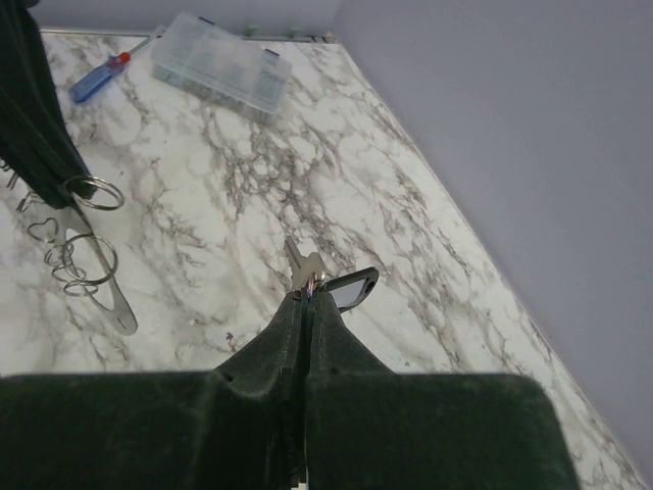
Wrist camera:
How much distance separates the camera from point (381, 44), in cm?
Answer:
82.5 cm
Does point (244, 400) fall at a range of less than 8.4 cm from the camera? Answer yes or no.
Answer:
yes
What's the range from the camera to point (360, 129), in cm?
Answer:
76.5 cm
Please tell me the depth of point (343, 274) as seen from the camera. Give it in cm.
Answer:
58.1 cm
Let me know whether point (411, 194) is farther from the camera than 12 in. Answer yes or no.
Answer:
yes
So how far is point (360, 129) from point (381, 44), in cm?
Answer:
21.0 cm
